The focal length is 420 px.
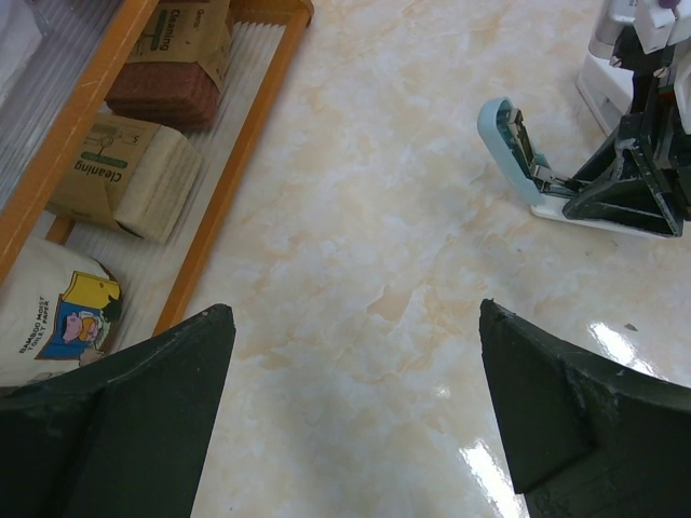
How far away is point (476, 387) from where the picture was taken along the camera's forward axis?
331mm

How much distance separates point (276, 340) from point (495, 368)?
273 millimetres

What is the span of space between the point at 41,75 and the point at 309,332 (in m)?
0.29

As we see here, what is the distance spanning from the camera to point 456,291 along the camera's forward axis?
1.179 ft

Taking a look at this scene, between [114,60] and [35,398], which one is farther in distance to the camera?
[114,60]

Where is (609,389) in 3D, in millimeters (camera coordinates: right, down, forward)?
(45, 23, 73)

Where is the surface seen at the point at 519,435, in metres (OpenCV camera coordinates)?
(0.044, 0.046, 0.109)

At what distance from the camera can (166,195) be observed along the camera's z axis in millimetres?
393

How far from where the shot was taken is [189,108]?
41.5cm

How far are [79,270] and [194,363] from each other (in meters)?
0.30

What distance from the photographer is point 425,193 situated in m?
0.39

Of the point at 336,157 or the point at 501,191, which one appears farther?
the point at 336,157

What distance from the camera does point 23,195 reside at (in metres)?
0.27

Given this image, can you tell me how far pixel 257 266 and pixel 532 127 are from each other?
0.29 meters

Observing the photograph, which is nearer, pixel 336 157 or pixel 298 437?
pixel 298 437

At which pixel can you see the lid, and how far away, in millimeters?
(506,145), 294 millimeters

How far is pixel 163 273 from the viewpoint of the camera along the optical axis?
0.41m

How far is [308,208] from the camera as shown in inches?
16.25
